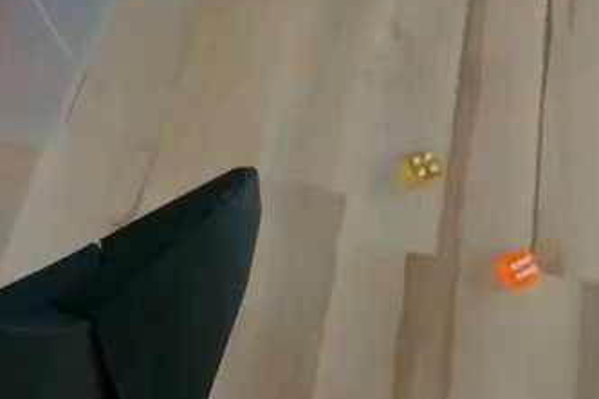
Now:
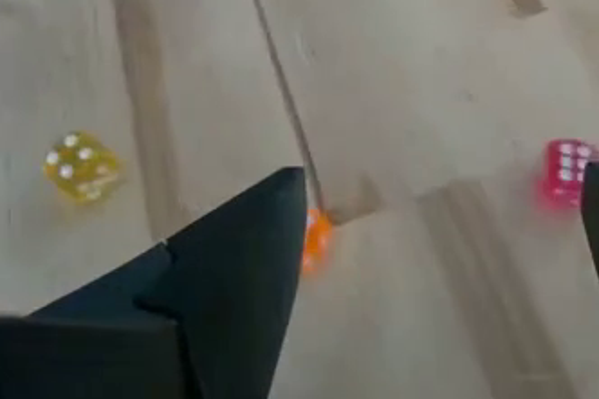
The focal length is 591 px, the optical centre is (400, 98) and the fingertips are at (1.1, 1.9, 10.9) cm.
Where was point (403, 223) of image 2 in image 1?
[569, 293]
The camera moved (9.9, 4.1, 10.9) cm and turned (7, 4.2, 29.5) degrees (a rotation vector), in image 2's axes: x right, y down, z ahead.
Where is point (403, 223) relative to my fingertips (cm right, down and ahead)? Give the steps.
In image 1: (569, 293)
Lens distortion: small
Corrected for the turn = (569, 293) rotated by (-7, -4.2, -29.5) degrees = (623, 266)
Disparity in x = 623 - 403 = 220 px
Pixels from centre = 623 - 400 = 223 px
Depth = (focal length * move right - pixels from centre * move ahead) / disparity = (591 * 9.9 - 223 * 10.9) / 220 = (5850.9 - 2430.7) / 220 = 3420.2 / 220 = 15.5 cm
Right of the camera = (x - centre x) * depth / focal length = (403 - 400) * 15.5 / 591 = 0.1 cm
Down from the camera = (y - centre y) * depth / focal length = (223 - 98) * 15.5 / 591 = 3.3 cm
From the fingertips = (right, down, depth) - fingertips = (0.1, 3.3, 15.5) - (1.1, 1.9, 10.9) = (-1.0, 1.4, 4.6) cm
Is that point where the fingertips would close? no
